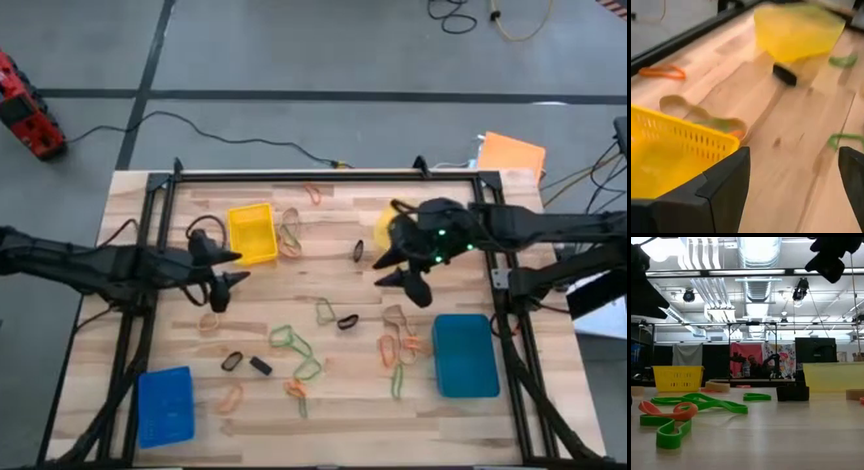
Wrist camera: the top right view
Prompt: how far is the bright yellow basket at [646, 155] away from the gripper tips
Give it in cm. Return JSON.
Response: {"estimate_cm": 23.9}

